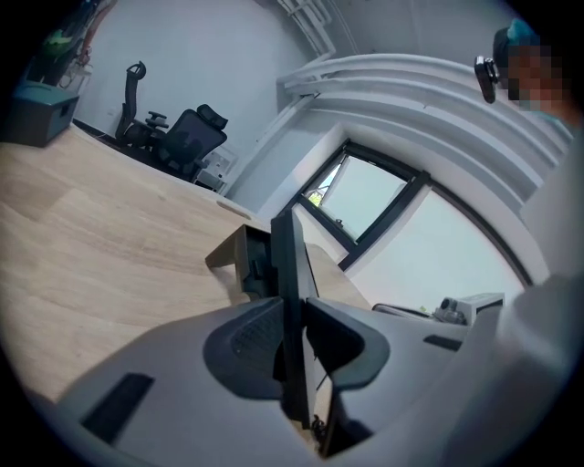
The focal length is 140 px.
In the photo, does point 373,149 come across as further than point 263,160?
No

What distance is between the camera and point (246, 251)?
121mm

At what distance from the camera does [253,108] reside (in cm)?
143.3

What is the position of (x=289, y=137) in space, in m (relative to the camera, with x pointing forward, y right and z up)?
(1.508, -0.032, 1.179)

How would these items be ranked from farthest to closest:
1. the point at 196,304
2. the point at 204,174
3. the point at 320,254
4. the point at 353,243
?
the point at 204,174
the point at 353,243
the point at 320,254
the point at 196,304

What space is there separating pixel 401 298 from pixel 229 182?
6.829ft

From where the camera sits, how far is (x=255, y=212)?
54.72 inches

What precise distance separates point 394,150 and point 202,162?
1499 millimetres

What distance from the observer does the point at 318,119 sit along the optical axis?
1.316 meters

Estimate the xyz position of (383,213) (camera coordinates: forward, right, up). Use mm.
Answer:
(938, 698, 142)

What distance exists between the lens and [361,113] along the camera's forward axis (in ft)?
3.268

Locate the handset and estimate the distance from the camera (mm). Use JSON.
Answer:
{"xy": [289, 291], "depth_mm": 102}

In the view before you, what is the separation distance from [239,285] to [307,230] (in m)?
1.258

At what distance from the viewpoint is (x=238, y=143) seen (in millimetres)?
1659

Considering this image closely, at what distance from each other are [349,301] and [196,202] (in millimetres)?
553

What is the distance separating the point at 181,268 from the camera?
133 mm

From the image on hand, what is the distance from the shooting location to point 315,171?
1.402 metres

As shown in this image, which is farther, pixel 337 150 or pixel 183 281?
pixel 337 150
